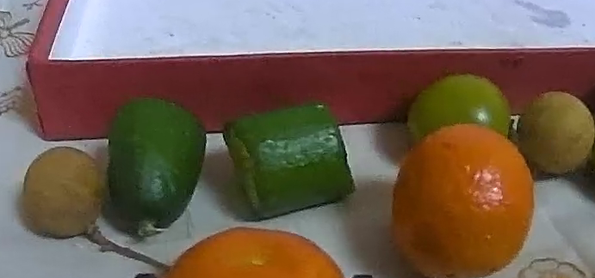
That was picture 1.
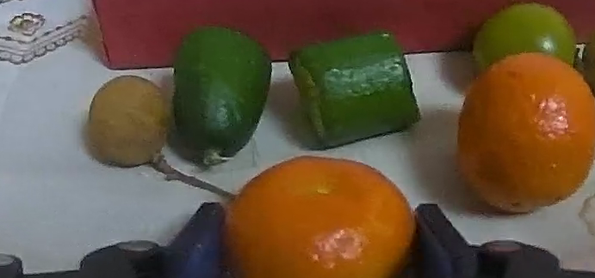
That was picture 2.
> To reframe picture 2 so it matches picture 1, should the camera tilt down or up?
Up
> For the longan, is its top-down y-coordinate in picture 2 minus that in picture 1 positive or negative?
Negative
